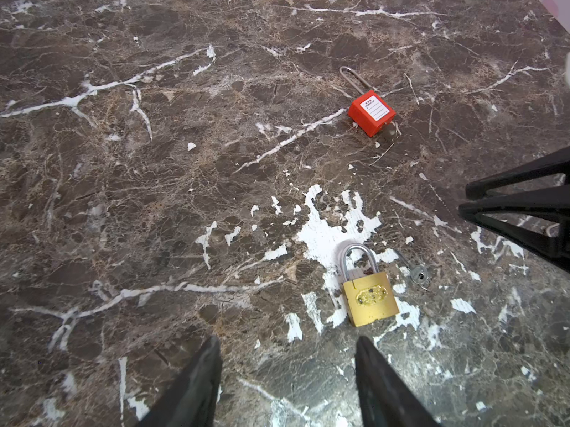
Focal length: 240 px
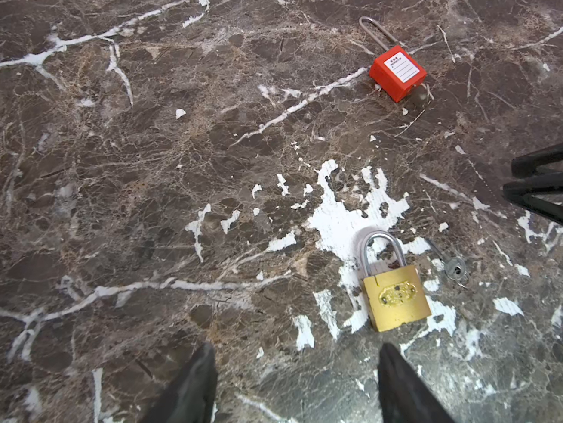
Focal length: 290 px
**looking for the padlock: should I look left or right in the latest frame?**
right

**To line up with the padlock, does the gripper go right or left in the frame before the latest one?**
right

